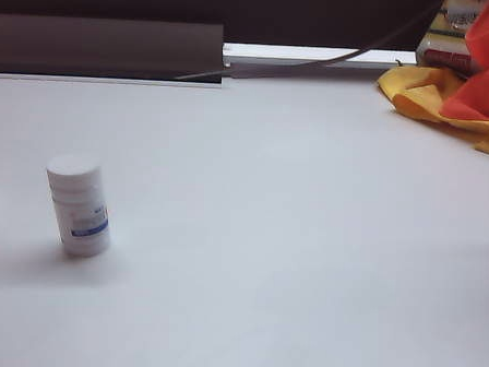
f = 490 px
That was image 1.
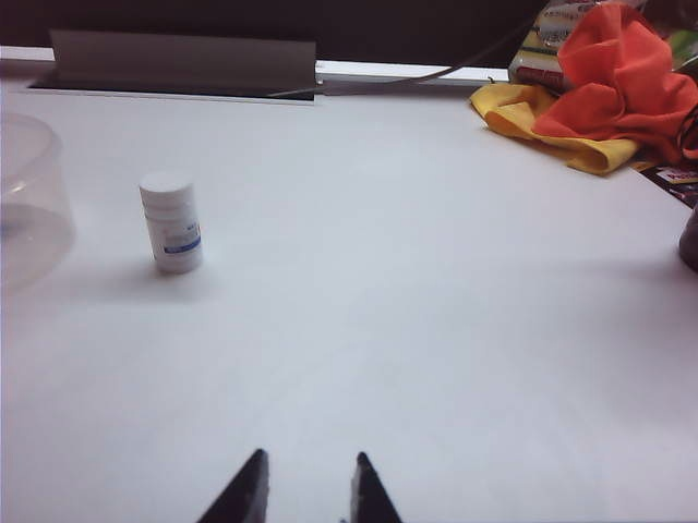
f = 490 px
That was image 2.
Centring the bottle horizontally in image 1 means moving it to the right.
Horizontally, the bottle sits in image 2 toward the left.
